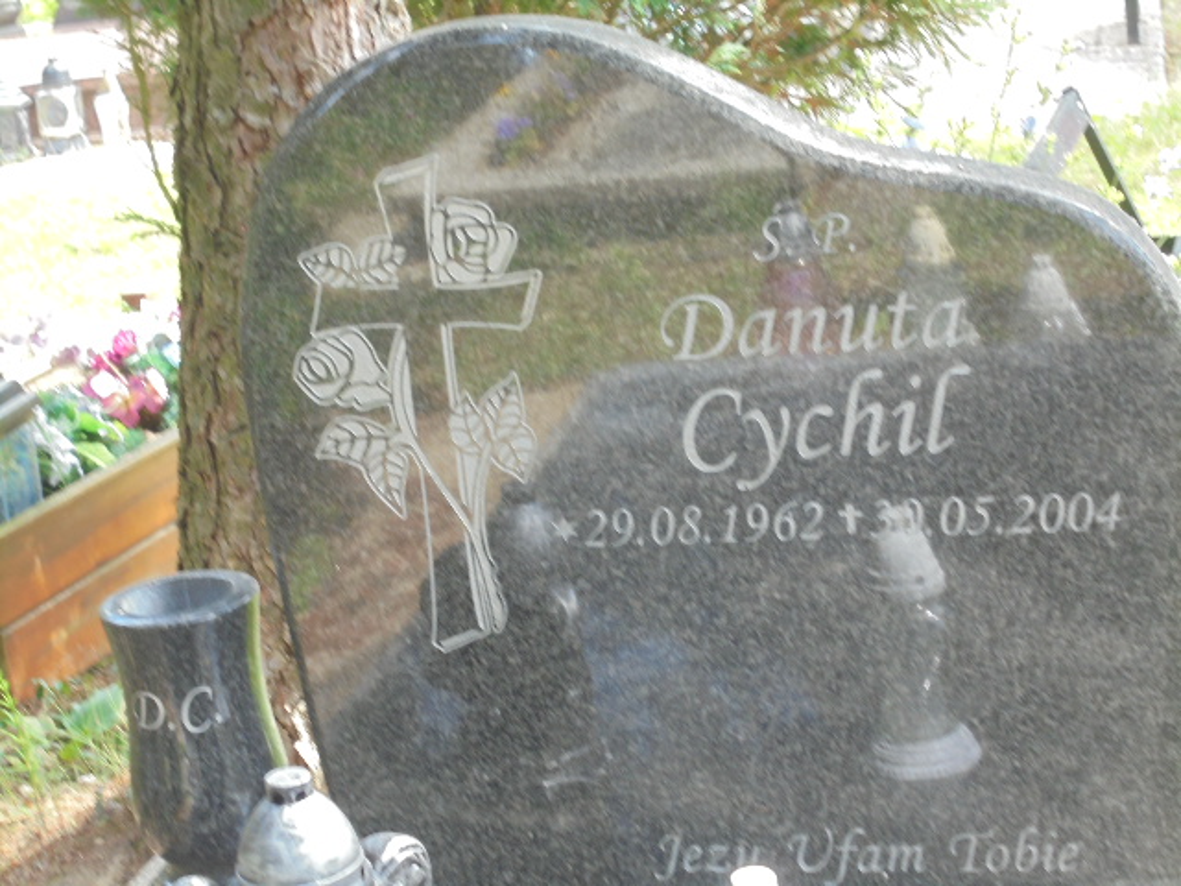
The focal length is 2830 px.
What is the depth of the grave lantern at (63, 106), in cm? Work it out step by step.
Endpoints: (51, 57), (64, 151)
Real size ≈ 29.6 cm
Size in the image = √((64 - 51)² + (151 - 57)²) = 95 px
Depth = focal length · real size / size in the image = 2830 · 29.6 / 95 = 881.8 cm
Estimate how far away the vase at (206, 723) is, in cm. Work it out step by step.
Endpoints: (175, 573), (225, 878)
Real size ≈ 27.2 cm
Size in the image = √((225 - 175)² + (878 - 573)²) = 309 px
Depth = focal length · real size / size in the image = 2830 · 27.2 / 309 = 249.1 cm
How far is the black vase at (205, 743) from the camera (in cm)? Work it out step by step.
Endpoints: (174, 573), (224, 878)
Real size ≈ 27.2 cm
Size in the image = √((224 - 174)² + (878 - 573)²) = 309 px
Depth = focal length · real size / size in the image = 2830 · 27.2 / 309 = 249.1 cm
